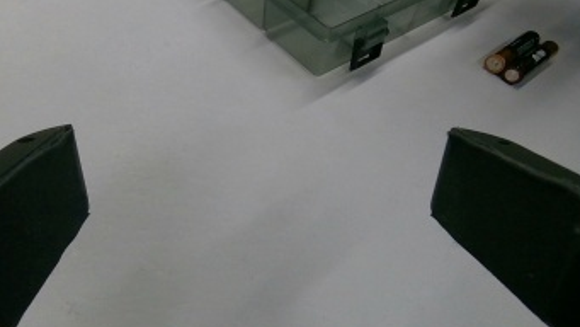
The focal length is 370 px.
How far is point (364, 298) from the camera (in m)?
0.178
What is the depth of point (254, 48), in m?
0.279
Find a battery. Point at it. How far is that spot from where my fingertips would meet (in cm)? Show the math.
Where the fingertips would meet: at (254, 157), depth ≈ 10.8 cm
Battery: at (524, 43), depth ≈ 26.6 cm
Ahead = object depth - fingertip depth = 26.6 - 10.8 = 15.8 cm
Right of the fingertips ≈ 20.4 cm
Down from the fingertips ≈ -9.0 cm
Straight-line distance = √(ahead² + right² + down²) = √(15.8² + 20.4² + (-9.0)²) = 27.3 cm
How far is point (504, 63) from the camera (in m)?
0.261
